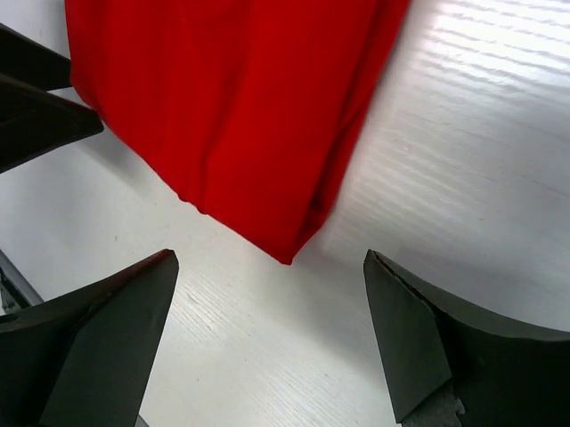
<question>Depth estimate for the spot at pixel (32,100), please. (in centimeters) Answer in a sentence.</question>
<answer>Relative to the camera, the spot at pixel (32,100) sits at a depth of 19.5 centimeters.</answer>
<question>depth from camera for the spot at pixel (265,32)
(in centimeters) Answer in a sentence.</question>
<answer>In camera coordinates, the spot at pixel (265,32) has a depth of 15.0 centimeters.</answer>
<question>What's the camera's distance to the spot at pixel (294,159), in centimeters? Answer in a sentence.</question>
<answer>The estimated depth of the spot at pixel (294,159) from the camera is 16.1 centimeters.</answer>
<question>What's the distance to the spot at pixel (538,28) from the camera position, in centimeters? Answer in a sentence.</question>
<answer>In camera coordinates, the spot at pixel (538,28) has a depth of 11.6 centimeters.</answer>
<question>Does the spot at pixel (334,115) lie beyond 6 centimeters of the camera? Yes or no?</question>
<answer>yes</answer>
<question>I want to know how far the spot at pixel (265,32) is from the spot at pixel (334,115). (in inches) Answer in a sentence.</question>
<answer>Measured in 3D, the distance from the spot at pixel (265,32) to the spot at pixel (334,115) is 1.9 inches.</answer>
